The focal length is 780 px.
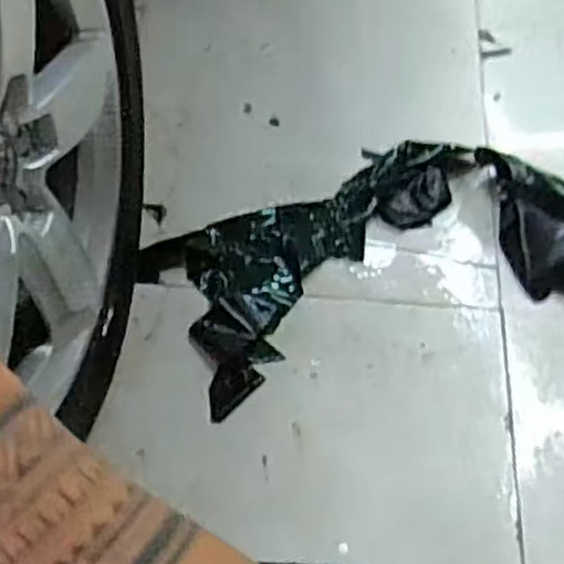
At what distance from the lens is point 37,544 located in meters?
0.313

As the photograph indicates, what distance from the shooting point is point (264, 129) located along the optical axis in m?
1.230

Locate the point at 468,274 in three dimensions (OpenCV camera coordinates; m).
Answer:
(0.256, -0.010, 1.057)

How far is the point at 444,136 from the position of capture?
3.934 ft

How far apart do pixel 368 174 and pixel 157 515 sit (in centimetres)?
86.8

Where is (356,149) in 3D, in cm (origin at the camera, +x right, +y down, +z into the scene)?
(11.6, -20.4, 120.0)

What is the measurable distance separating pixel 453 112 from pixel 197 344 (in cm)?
58.4

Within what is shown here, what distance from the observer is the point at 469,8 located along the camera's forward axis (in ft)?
4.566

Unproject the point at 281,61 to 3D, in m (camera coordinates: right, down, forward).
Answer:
(0.000, -0.376, 1.331)

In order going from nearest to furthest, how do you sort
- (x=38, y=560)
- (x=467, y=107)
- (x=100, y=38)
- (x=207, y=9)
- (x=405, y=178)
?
(x=38, y=560), (x=100, y=38), (x=405, y=178), (x=467, y=107), (x=207, y=9)

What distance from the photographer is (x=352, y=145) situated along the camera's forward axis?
120.5 centimetres

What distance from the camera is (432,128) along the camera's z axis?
122.5 centimetres

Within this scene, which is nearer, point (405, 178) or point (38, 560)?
point (38, 560)

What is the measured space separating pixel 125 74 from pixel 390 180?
1.348 ft

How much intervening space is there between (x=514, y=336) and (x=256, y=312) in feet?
1.101

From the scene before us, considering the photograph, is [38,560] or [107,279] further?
[107,279]

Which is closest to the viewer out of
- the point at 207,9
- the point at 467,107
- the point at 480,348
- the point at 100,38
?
the point at 100,38

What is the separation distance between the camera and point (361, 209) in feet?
3.619

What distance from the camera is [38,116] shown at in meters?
0.737

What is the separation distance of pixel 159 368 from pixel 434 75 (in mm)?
705

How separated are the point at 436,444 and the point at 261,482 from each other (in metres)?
0.211

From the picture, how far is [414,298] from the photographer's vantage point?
41.08 inches

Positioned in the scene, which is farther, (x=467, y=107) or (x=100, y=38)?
(x=467, y=107)
